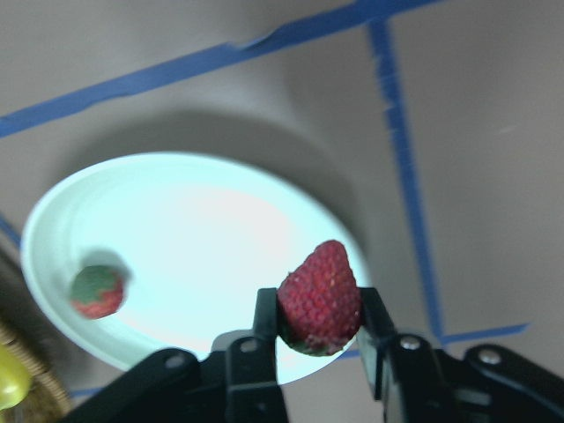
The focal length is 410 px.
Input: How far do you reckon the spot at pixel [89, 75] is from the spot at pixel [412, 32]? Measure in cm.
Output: 14.3 cm
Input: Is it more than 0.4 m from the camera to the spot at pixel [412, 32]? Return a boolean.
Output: false
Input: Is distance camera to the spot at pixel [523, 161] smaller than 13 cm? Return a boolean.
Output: false
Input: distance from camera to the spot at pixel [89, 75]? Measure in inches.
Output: 7.3 in
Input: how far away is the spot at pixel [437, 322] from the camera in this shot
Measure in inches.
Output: 10.7 in
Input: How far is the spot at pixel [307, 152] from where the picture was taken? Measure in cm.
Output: 20.3 cm
